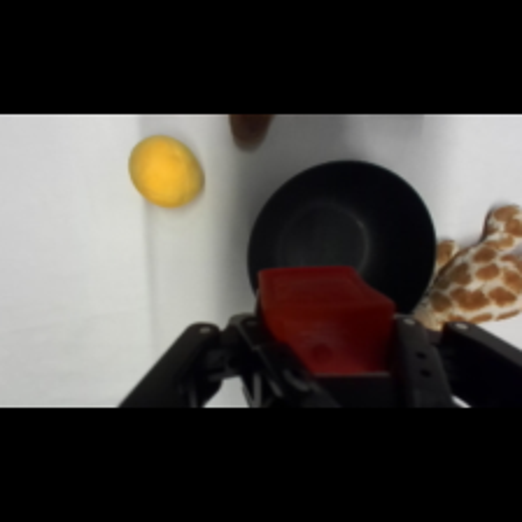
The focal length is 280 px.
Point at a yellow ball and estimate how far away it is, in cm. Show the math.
Position in the image: (166, 171)
Opposite edges: (139, 192), (190, 151)
Apparent size = √((190 − 139)² + (192 − 151)²) = 65 px
Physical size ≈ 6.0 cm
Depth = focal length × physical size / apparent size = 280 × 6.0 / 65 = 25.8 cm
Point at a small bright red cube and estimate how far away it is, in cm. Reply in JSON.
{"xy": [322, 318], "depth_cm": 11.1}
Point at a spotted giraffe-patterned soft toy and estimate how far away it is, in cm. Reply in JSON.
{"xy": [483, 280], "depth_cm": 28.2}
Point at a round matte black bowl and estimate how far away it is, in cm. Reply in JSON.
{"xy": [350, 199], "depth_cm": 29.7}
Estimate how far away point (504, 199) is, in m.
0.316
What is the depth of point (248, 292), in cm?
32.9
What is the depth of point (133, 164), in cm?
25.2
